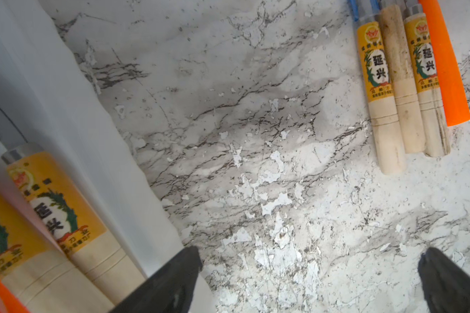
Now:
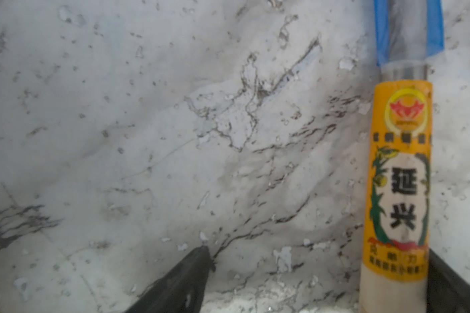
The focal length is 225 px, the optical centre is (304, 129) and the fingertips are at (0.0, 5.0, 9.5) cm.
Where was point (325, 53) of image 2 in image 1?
[298, 7]
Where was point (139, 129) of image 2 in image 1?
[200, 29]
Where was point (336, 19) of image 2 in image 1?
out of view
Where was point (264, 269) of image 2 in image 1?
[264, 109]
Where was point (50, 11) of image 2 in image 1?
out of view
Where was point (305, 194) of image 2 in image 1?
[286, 73]
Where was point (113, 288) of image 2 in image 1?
[179, 114]
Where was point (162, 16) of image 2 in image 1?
out of view
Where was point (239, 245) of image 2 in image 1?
[251, 96]
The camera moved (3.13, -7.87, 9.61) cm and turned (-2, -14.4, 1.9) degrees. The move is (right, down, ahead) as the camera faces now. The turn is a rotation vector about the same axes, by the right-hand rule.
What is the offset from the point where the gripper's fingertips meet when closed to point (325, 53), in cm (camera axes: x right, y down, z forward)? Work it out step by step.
In image 1: (298, 7)
Lens distortion: small, but non-square pixels can throw off triangulation
Depth ≈ 9.4 cm
Right of the camera ≈ 0.9 cm
Down from the camera ≈ -3.0 cm
From the fingertips = (right, down, depth) - fingertips = (0.9, -3.0, 9.4) - (0.0, 5.0, 9.5) = (0.9, -8.0, -0.1) cm
Between the fingers? no
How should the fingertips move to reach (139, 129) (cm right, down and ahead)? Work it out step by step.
In image 1: (200, 29)
Lens distortion: small
Without the rotation = (200, 29) rotated by (2, 14.4, -1.9) degrees = (259, 30)
Shift in x = 259 - 139 = 120 px
Pixels from centre = 259 - 304 = -45 px
Depth = (focal length · move right - pixels from centre · move ahead) / shift = (225 · 3.13 - (-45) · 9.61) / 120 = (704.25 - (-432.45)) / 120 = 1136.7 / 120 = 9.5 cm
Right of the camera = (x - centre x) · depth / focal length = (139 - 304) · 9.5 / 225 = -7.0 cm
Down from the camera = (y - centre y) · depth / focal length = (129 - 129) · 9.5 / 225 = 0.0 cm
From the fingertips = (right, down, depth) - fingertips = (-7.0, 0.0, 9.5) - (0.0, 5.0, 9.5) = (-7.0, -5.0, 0.0) cm
Between the fingers? no
